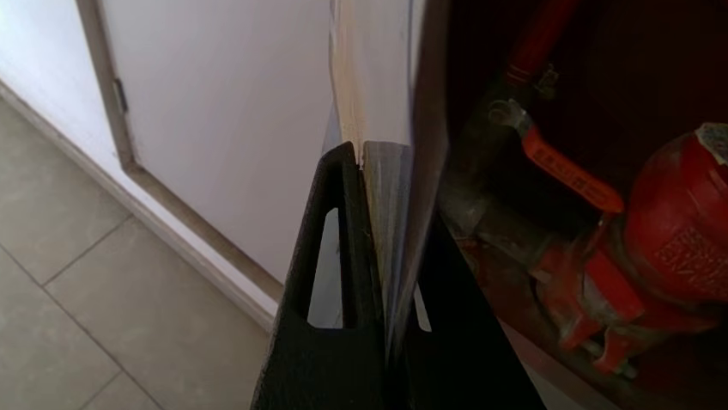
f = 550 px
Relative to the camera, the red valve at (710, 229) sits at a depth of 316 mm.
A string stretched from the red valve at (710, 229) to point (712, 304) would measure 90 mm.
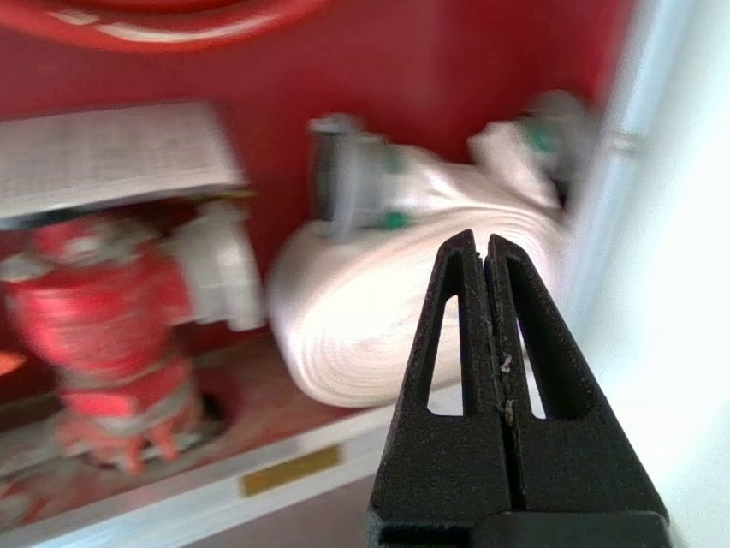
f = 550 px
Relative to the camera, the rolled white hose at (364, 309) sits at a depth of 489 mm.
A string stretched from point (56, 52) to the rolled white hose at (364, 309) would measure 290 mm.
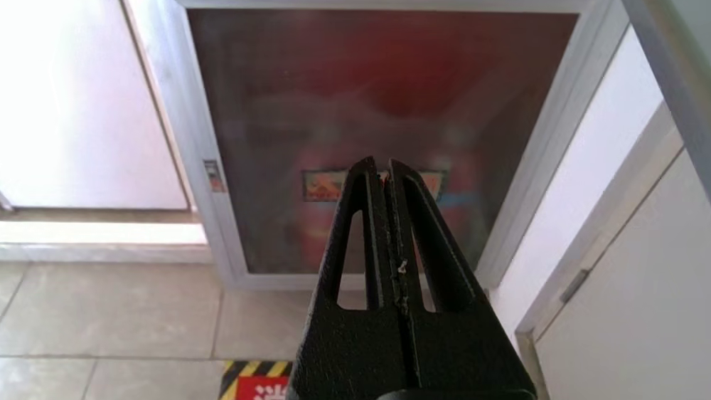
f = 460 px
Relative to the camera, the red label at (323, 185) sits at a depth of 894 mm.
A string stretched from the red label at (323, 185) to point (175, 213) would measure 577 mm.
